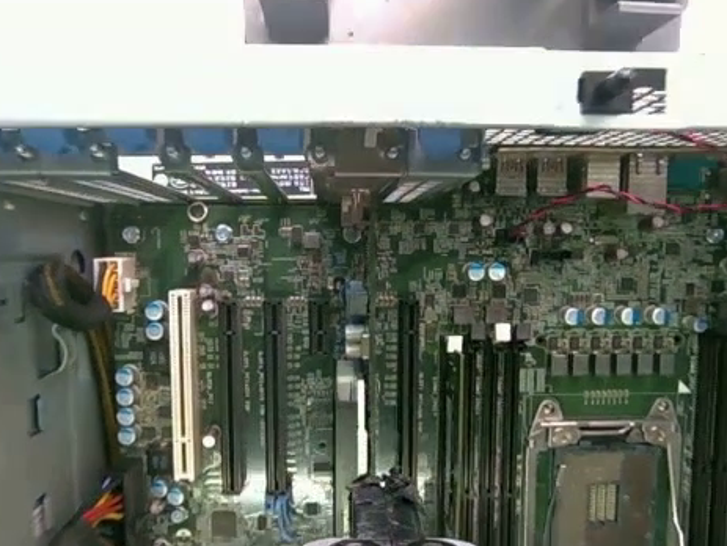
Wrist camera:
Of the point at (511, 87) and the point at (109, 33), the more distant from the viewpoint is the point at (109, 33).
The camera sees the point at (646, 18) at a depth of 270 millimetres.
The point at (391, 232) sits 285 millimetres from the camera.
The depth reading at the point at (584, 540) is 292 millimetres.
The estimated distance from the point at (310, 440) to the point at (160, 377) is 75 millimetres.
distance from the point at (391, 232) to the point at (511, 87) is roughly 152 millimetres
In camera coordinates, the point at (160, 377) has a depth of 280 millimetres.
